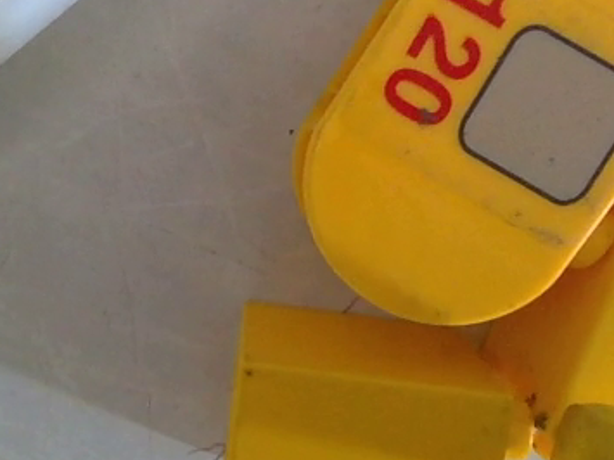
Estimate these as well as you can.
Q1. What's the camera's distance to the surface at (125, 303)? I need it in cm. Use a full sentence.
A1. The distance from the camera to the surface at (125, 303) is 12.5 centimeters.

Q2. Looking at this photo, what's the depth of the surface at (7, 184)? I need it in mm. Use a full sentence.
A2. Looking through the camera, the surface at (7, 184) is about 119 millimeters away.

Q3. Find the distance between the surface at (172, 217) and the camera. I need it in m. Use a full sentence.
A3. The camera is separated from the surface at (172, 217) by 0.123 meters.

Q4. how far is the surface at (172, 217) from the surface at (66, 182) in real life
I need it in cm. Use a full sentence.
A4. The distance from the surface at (66, 182) to the surface at (172, 217) is 2.1 centimeters.

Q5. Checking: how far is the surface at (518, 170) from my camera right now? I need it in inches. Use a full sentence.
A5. The surface at (518, 170) appears at a camera distance of 3.7 inches.

